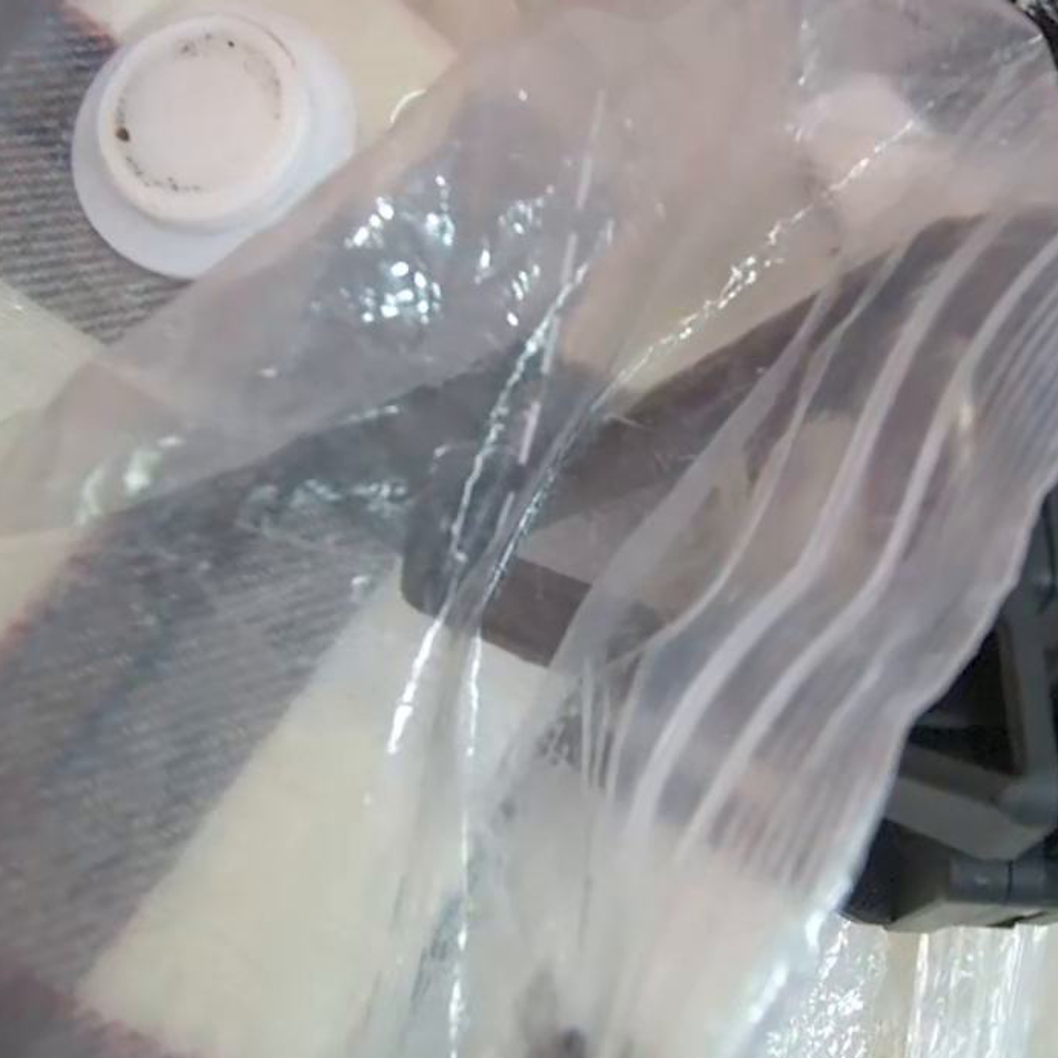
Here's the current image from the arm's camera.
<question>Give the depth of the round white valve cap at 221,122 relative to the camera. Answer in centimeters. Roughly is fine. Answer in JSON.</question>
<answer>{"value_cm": 19}</answer>
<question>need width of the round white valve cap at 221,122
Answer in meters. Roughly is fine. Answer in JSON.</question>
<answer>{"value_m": 0.05}</answer>
